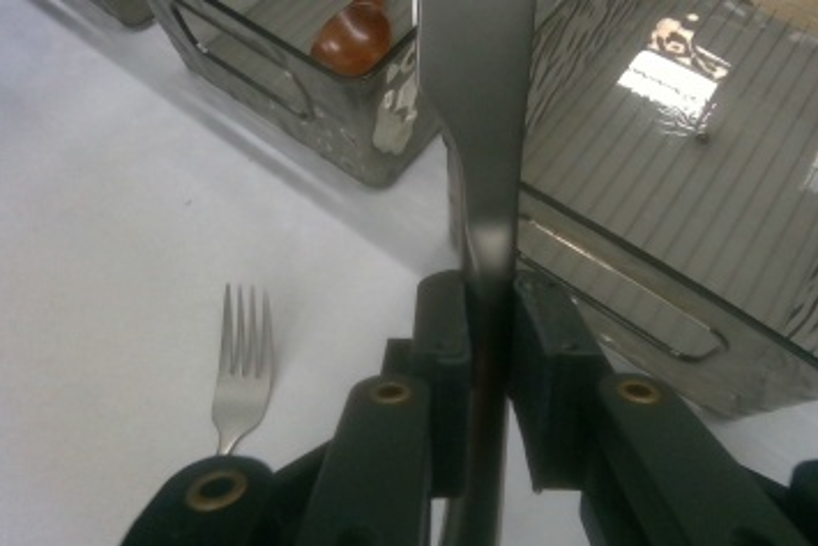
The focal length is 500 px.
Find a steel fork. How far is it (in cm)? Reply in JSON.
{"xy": [247, 353], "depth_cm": 22.1}
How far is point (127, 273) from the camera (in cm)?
23.7
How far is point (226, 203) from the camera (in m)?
0.252
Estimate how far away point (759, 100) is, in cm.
27.5
